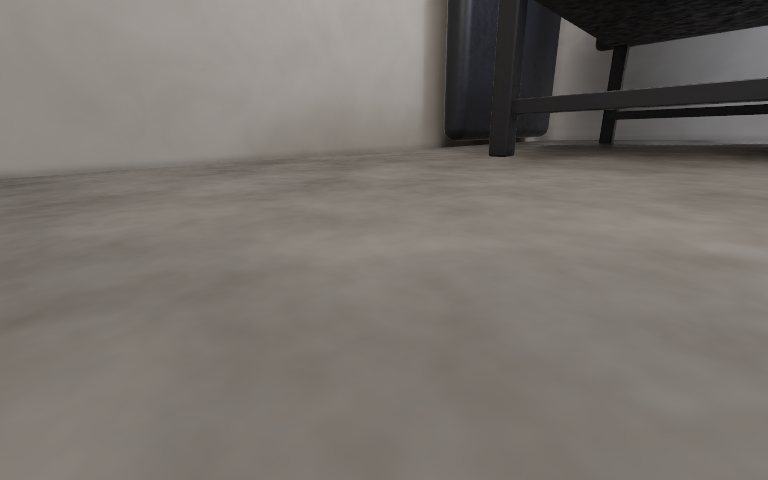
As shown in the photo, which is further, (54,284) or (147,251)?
(147,251)

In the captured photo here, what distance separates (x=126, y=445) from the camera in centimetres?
12.9

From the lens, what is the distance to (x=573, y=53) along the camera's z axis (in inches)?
145.40

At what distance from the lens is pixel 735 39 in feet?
9.405

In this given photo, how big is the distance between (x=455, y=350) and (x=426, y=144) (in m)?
2.462

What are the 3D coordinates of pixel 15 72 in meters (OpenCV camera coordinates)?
(-1.129, -0.513, 1.050)

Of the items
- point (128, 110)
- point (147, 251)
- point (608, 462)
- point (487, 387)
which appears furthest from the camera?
point (128, 110)

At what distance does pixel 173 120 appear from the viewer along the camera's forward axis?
4.481 feet

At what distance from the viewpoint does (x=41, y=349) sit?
19.0cm

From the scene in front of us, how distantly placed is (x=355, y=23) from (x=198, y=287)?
202.5cm

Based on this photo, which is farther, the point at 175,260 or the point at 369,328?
the point at 175,260

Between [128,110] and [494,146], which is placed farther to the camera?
[494,146]

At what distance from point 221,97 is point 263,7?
17.87 inches

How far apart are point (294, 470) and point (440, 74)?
270.6 centimetres

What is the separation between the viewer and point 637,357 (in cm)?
17.3

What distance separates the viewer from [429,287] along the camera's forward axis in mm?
256

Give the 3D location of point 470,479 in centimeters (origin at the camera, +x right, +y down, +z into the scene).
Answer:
(2.9, 7.9, 11.4)

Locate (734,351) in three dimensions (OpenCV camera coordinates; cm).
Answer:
(18.0, 5.7, 17.6)

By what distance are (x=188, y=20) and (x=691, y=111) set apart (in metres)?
3.069

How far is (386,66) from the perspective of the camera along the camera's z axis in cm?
209.4

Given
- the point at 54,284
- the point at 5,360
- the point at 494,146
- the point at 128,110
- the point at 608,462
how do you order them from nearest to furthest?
the point at 608,462 < the point at 5,360 < the point at 54,284 < the point at 128,110 < the point at 494,146

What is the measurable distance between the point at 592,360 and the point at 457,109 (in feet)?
7.826

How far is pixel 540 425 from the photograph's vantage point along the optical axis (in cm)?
13.4
